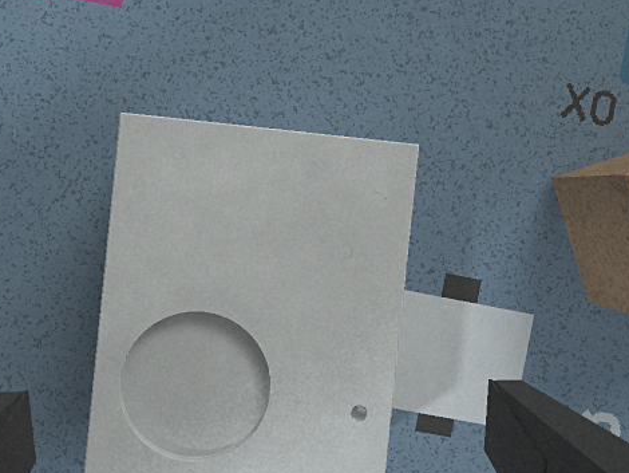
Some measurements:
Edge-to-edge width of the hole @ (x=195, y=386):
4.7 centimeters
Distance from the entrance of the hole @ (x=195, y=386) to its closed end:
0.4 centimeters
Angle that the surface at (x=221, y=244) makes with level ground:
0°
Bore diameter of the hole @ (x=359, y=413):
0.5 centimeters
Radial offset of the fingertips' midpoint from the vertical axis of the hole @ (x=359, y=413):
4.1 centimeters
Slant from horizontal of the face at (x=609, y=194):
90°
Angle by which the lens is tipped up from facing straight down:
9°
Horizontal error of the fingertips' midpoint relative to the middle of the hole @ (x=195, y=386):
2.0 centimeters
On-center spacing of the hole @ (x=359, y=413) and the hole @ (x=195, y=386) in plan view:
5.2 centimeters
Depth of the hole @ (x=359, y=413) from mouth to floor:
0.3 centimeters
